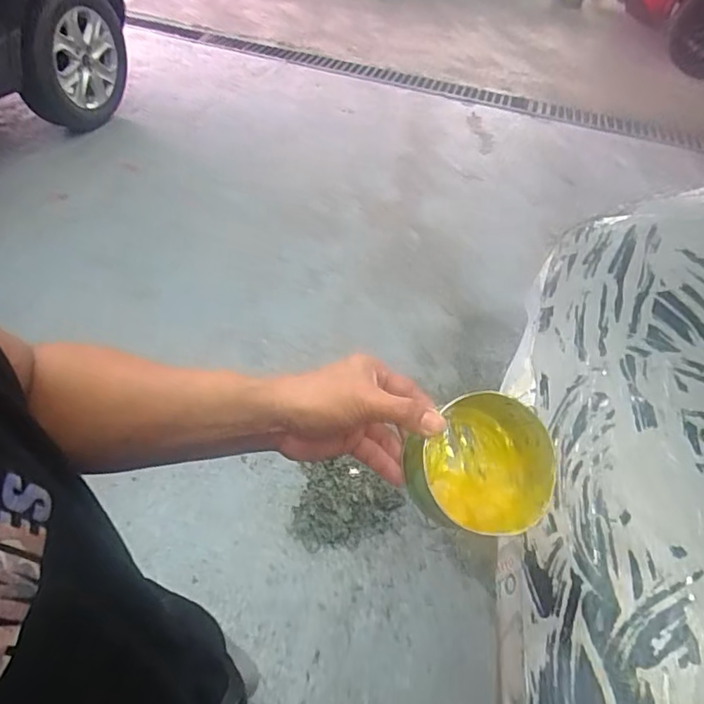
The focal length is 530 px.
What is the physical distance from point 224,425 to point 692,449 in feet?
1.496

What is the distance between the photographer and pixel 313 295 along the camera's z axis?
2030mm

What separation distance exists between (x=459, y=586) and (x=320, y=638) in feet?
1.219

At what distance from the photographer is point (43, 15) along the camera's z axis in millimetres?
2187

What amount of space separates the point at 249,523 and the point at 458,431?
1.100 metres

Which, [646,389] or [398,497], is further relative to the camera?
[398,497]

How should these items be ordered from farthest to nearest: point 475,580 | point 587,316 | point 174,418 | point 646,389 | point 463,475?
point 475,580 → point 587,316 → point 646,389 → point 463,475 → point 174,418

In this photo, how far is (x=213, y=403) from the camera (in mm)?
396

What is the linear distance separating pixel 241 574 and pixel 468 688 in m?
0.588

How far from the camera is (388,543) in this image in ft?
4.647

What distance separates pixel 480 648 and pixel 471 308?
3.611 ft

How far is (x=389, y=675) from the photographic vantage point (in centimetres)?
124.9

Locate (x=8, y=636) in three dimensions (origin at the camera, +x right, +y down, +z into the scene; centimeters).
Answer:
(-15.0, 12.4, 23.1)

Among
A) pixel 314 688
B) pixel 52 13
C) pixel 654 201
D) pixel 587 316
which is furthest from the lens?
pixel 52 13

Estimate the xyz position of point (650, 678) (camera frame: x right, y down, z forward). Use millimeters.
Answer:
(226, 248, 419)

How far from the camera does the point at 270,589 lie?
4.334 feet

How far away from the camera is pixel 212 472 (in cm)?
146.5

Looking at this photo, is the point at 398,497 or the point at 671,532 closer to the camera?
the point at 671,532

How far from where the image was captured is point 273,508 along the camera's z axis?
56.74 inches

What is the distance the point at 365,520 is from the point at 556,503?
97.4cm

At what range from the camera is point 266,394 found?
396 millimetres

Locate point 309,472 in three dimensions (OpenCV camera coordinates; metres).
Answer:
(-0.122, 0.339, 1.494)

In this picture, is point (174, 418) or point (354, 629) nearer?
point (174, 418)
